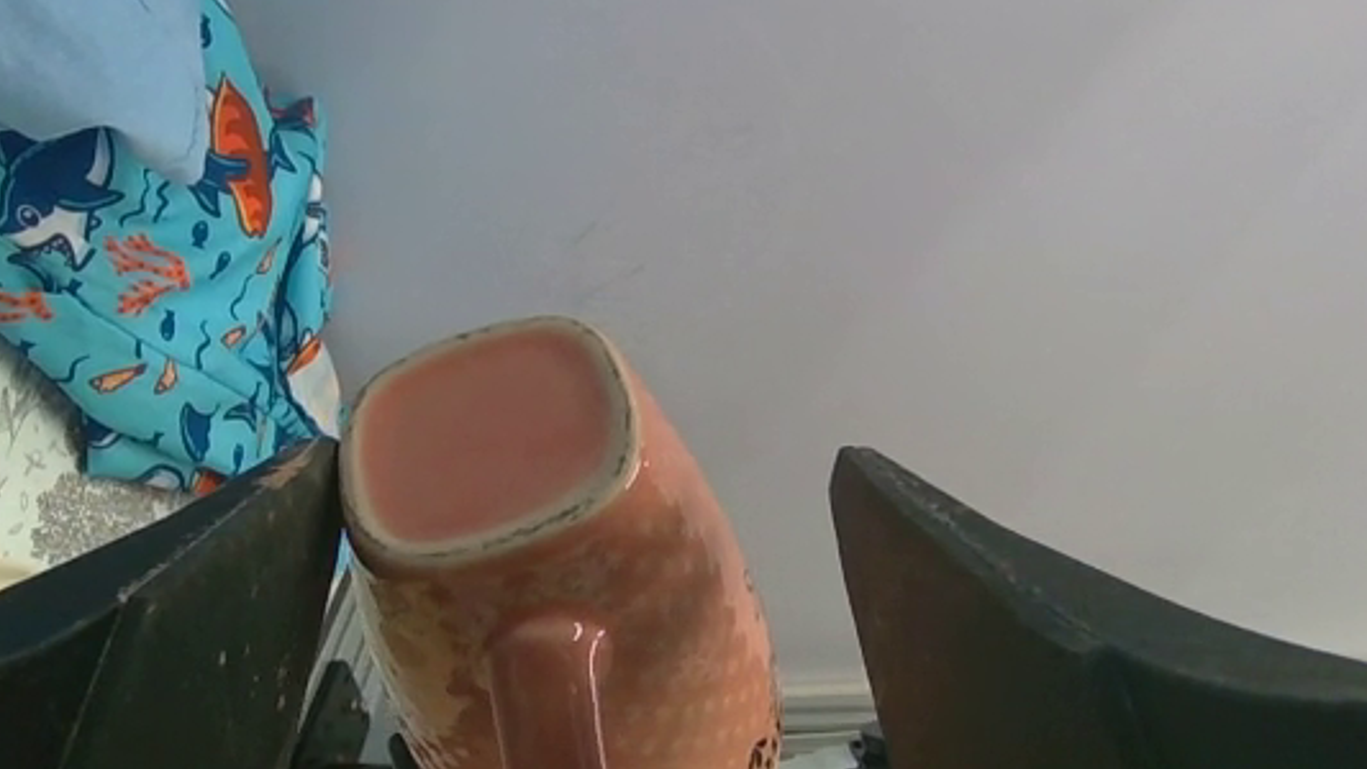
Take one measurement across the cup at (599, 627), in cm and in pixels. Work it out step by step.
Physical size ≈ 5.6 cm
Endpoints: (395, 701), (747, 575)
Size in the image = √((747 - 395)² + (701 - 575)²) = 374 px
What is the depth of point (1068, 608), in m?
0.084
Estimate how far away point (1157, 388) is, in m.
0.720
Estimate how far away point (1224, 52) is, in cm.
58.9
